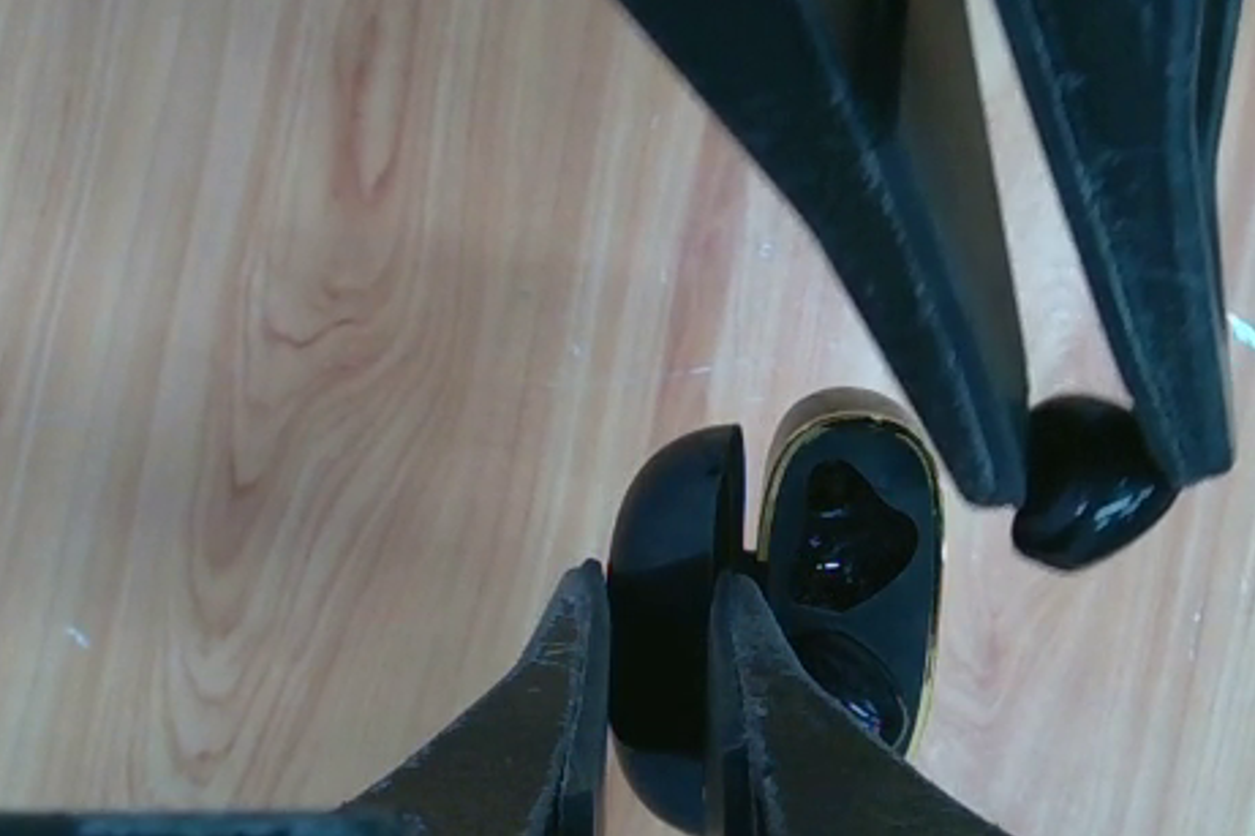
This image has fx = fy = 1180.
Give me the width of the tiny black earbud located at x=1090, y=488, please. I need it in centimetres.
1.4 centimetres
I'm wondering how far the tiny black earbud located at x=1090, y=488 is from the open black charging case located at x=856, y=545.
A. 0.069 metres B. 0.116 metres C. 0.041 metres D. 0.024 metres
C
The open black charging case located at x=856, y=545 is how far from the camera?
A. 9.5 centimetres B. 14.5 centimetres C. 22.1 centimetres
B
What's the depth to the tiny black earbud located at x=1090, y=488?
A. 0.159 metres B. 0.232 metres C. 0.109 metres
C
